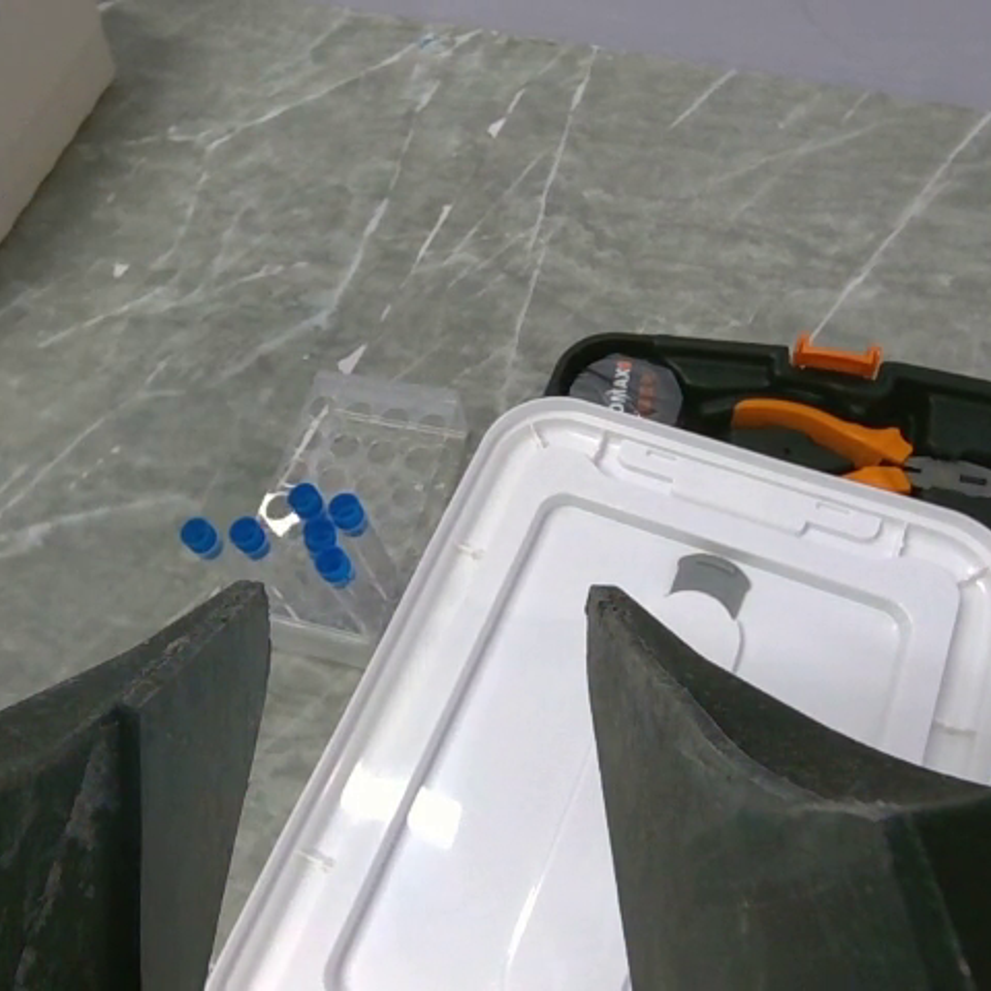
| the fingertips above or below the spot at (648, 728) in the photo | above |
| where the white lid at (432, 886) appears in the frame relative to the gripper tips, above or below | below |
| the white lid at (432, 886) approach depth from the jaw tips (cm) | 1.7 |
